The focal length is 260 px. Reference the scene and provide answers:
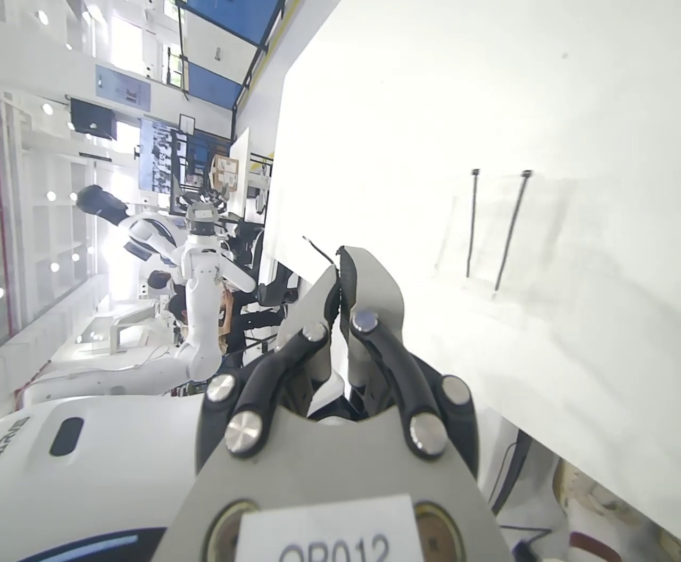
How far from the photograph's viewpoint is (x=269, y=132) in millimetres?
2902

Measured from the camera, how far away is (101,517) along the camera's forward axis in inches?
10.88

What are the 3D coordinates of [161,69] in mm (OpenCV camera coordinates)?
(-3129, -3383, 4048)

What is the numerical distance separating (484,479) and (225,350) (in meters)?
2.377

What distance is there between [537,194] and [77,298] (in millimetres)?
7209

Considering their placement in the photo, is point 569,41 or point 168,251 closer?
point 569,41

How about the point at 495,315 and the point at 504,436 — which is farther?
the point at 504,436

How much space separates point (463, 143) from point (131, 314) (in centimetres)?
681.8

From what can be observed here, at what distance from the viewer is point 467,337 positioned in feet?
0.760

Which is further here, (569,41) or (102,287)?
(102,287)

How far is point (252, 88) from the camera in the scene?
3538mm

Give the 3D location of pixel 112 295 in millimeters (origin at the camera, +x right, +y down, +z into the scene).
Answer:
(-4972, 594, 5059)

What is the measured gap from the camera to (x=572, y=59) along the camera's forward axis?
17.8 cm

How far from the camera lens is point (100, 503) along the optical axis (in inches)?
11.19

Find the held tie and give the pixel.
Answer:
(318, 247)

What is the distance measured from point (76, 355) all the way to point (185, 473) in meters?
6.646

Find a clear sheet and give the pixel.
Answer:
(537, 223)

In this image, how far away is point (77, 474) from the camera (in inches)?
11.56

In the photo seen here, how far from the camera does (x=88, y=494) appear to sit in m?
0.285
